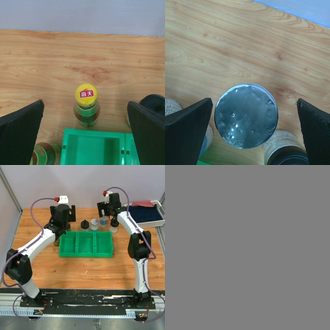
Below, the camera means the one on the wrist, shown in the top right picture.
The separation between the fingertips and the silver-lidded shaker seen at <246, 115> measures 0.9in.
